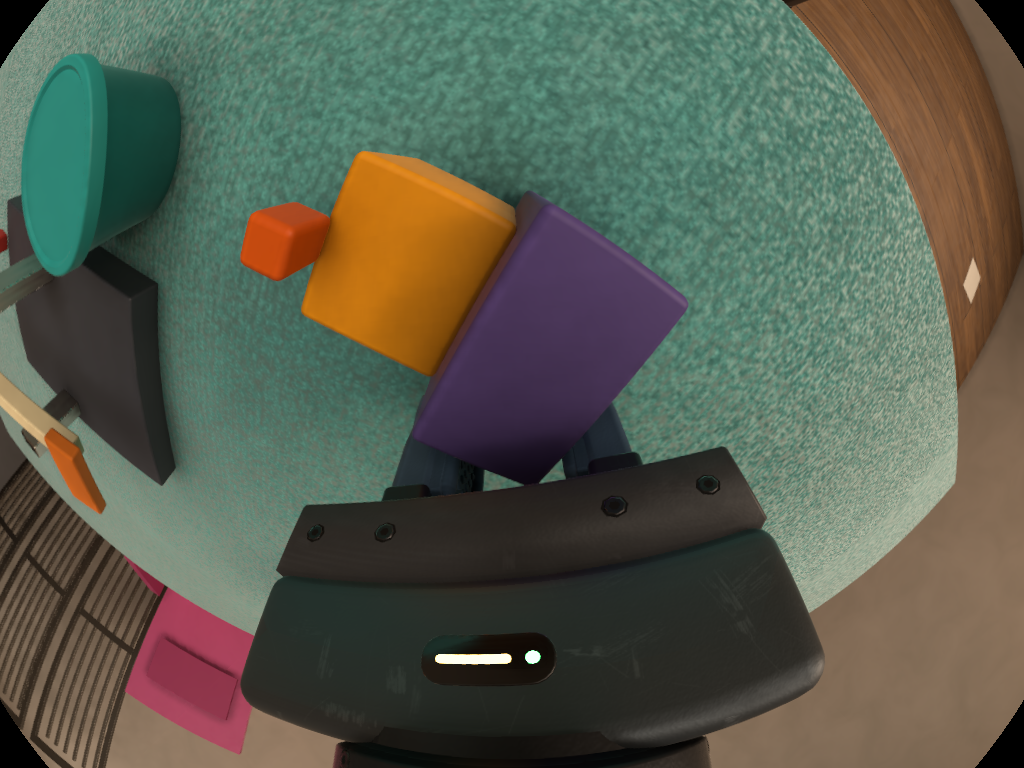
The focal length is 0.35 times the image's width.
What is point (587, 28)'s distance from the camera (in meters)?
0.086

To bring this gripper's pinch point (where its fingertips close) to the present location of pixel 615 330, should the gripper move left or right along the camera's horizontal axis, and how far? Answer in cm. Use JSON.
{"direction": "right", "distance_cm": 1.9}

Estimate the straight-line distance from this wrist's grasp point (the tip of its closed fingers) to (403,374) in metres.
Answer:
0.054

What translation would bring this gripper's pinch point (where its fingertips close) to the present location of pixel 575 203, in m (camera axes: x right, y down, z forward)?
(0.023, -0.063, -0.028)

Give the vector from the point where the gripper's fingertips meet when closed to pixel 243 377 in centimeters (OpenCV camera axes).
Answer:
(-15.3, 0.2, 1.3)

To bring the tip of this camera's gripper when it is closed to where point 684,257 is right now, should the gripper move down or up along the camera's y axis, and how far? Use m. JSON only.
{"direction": "up", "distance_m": 0.048}

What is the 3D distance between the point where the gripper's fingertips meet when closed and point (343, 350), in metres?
0.082

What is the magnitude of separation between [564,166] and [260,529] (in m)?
0.347

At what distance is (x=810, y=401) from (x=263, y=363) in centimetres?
32.3

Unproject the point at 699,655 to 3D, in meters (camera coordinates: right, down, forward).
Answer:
(0.024, 0.035, 0.033)

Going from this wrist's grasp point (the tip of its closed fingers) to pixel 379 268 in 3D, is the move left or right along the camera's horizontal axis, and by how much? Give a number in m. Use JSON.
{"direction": "left", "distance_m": 0.031}

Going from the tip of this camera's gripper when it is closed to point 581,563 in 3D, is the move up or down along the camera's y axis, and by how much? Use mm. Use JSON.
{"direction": "down", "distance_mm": 34}

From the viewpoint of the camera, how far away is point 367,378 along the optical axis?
167 mm

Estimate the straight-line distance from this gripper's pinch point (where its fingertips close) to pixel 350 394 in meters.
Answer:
0.086

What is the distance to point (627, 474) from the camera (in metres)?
0.064

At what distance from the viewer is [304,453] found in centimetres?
19.5

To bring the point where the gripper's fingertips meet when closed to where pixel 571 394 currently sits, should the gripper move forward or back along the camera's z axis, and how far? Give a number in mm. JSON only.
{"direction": "back", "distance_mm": 78}

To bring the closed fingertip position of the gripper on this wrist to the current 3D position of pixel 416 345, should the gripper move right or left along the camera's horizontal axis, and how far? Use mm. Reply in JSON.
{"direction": "left", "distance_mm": 24}

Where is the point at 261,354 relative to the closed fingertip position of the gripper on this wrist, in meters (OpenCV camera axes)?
(-0.133, -0.010, 0.005)

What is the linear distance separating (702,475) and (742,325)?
0.128 metres
